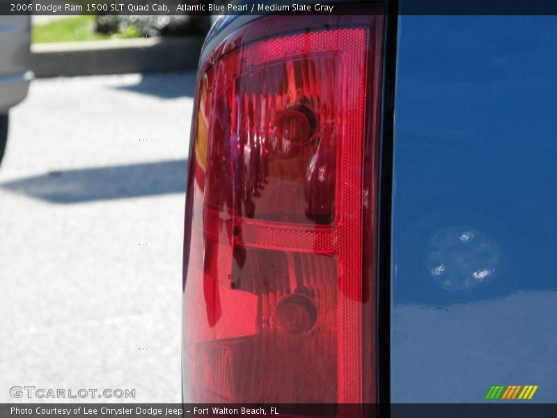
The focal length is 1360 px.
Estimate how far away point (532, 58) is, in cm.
119.4
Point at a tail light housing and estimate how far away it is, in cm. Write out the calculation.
Location: (285, 215)
Edge pixels: (271, 402), (299, 17)
Size in the image = √((299 - 271)² + (402 - 17)²) = 386 px
Actual size ≈ 35.0 cm
Depth = focal length × actual size / size in the image = 1360 × 35.0 / 386 = 123.3 cm
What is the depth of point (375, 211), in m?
1.203
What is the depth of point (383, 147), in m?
1.197
